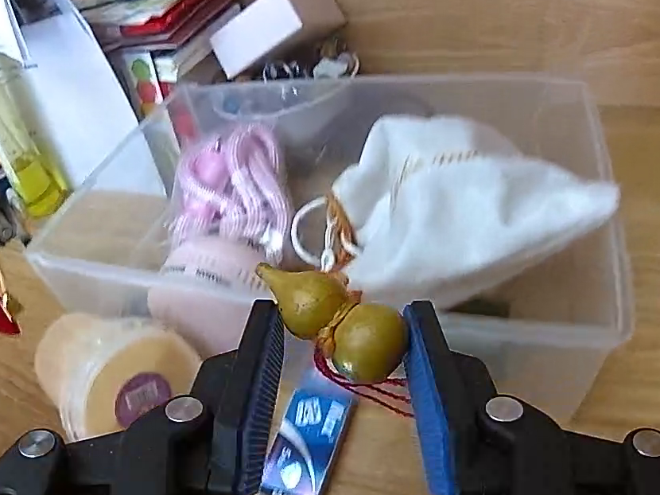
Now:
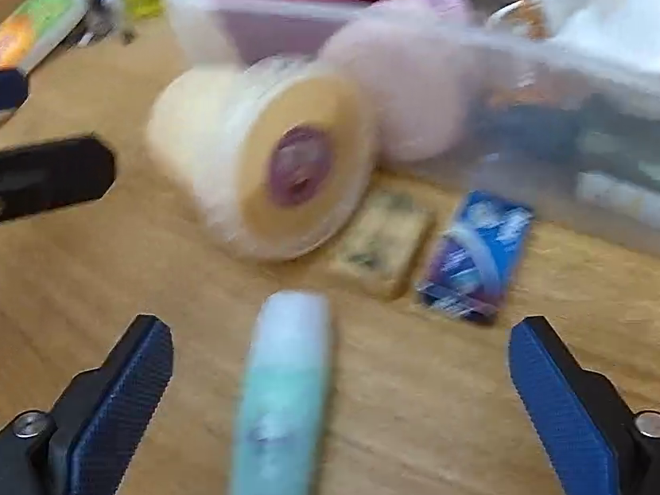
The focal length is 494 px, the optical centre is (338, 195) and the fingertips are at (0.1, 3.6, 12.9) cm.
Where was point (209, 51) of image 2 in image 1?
[71, 295]
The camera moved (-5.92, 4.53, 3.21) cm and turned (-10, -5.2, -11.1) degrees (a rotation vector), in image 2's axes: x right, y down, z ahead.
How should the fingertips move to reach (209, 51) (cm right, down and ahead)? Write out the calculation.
In image 1: (71, 295)
Lens distortion: too large to triangulate
Estimated depth ≈ 19.2 cm
Right of the camera ≈ -5.3 cm
Down from the camera ≈ -5.9 cm
Offset = (right, down, depth) − fingertips = (-5.3, -5.9, 19.2) − (0.1, 3.6, 12.9) = (-5.4, -9.5, 6.3) cm
Between the fingers? no
